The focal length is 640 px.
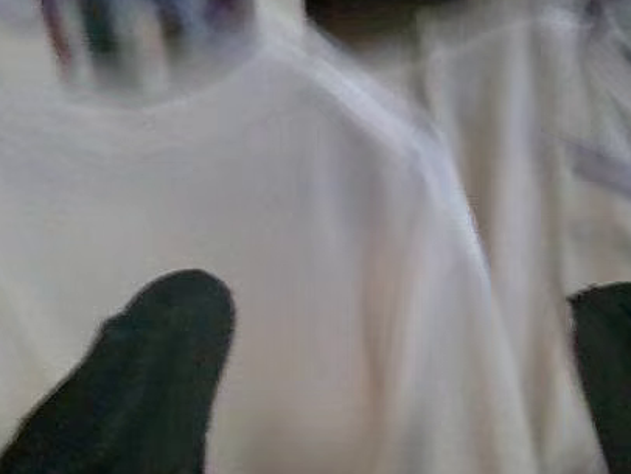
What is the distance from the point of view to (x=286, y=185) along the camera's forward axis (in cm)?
26.6

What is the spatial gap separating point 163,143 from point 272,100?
52mm

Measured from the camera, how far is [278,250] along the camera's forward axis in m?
0.288

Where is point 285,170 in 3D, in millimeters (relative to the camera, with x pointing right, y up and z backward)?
(-12, 27, -262)

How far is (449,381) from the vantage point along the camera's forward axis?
0.298 meters

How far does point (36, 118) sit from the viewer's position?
10.67 inches

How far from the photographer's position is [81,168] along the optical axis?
280 millimetres

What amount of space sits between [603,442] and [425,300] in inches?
7.39

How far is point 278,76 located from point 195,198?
0.229 feet

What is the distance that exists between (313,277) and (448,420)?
10.0 centimetres

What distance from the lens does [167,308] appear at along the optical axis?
84 mm

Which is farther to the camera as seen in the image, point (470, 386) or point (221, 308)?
point (470, 386)

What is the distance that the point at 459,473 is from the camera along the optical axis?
33.2cm

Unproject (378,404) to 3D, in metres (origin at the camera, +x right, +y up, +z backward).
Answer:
(0.032, -0.085, -0.318)

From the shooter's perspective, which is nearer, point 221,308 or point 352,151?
point 221,308

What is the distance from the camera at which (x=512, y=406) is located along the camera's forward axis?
32.4cm

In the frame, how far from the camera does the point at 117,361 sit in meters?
0.072

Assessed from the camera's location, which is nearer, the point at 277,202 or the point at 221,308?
the point at 221,308

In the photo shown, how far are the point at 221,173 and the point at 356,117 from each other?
0.210 ft

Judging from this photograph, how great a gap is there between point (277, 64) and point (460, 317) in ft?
0.443

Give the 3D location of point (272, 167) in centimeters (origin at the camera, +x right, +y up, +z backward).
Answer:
(-1.7, 2.8, -26.2)
